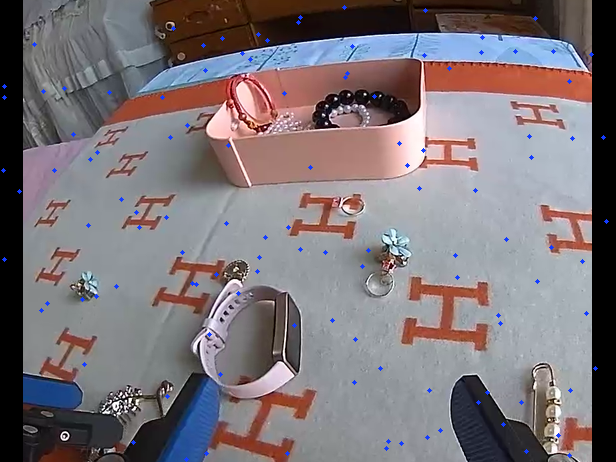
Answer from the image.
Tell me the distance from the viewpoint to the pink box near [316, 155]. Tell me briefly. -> Roughly 30.6 cm.
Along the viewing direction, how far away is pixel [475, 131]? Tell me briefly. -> 32.9 cm or so.
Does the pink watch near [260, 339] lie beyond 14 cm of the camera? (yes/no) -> Yes.
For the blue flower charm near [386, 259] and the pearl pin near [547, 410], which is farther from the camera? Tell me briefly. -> Looks like the blue flower charm.
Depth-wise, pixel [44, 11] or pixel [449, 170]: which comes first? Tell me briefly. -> Looks like pixel [449, 170].
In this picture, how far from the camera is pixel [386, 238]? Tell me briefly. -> Roughly 24.3 cm.
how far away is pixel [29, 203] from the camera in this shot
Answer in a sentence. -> The depth is 76.8 cm.
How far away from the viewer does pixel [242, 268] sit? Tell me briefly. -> 27.1 cm from the camera.
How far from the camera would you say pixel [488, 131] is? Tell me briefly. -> About 32.4 cm from the camera.
